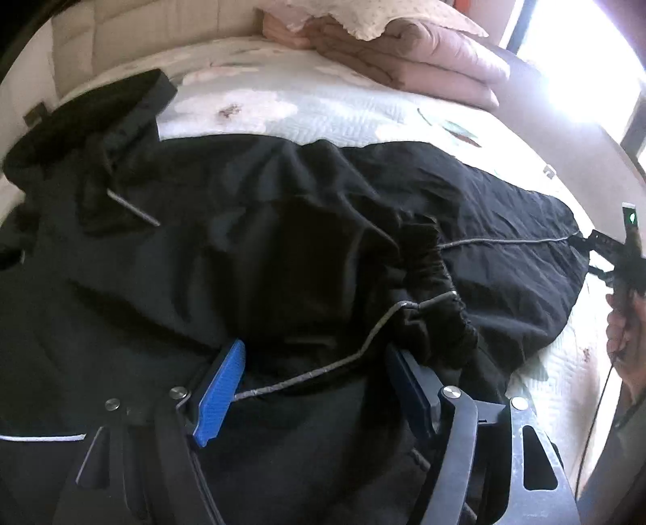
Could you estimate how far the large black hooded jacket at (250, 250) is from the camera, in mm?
about 123 mm
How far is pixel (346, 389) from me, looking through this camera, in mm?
about 108 mm
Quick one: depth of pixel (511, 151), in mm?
about 436 mm
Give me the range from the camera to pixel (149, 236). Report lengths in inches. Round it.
about 5 in
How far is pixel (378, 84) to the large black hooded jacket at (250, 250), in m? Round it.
about 0.58 m
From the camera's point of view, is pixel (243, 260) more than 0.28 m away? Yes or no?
no
